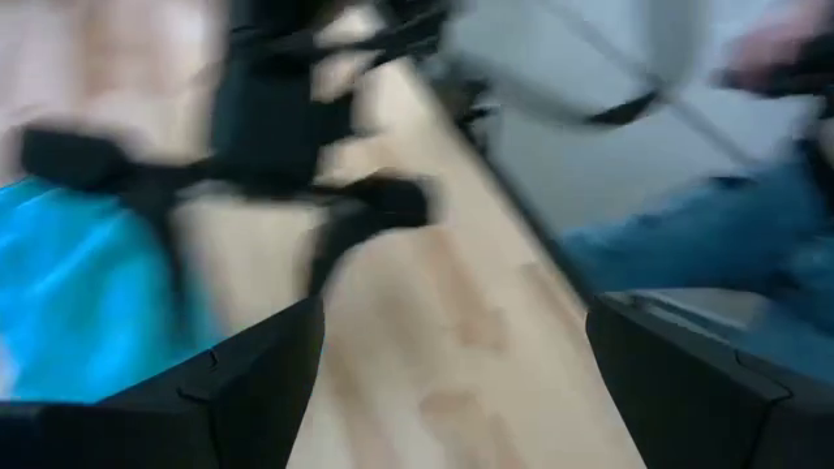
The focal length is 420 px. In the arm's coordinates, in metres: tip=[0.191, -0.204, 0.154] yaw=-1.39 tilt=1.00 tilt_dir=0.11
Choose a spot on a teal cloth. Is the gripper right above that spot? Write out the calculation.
Teal cloth: at (85, 293)
Spot straight below the gripper: (407, 448)
Error right in the image ≈ -0.199 m
Error up in the image ≈ 0.075 m
Image right, in the arm's axes = (cos(yaw), sin(yaw)) = (cos(-1.39), sin(-1.39)) = (0.180, -0.984)
Image up, in the arm's axes = (-sin(yaw), cos(yaw)) = (0.984, 0.180)
Move = error right × image right + error up × image up = -0.199 × (0.180, -0.984) + 0.075 × (0.984, 0.180) = (0.038, 0.209) m
Target = tip + move = (0.191, -0.204) + (0.038, 0.209) = (0.229, 0.005) m
Distance to move = √(0.038² + 0.209²) = 0.212 m
Lined up (within 0.02 m)? 0.212 ≥ 0.02, so no
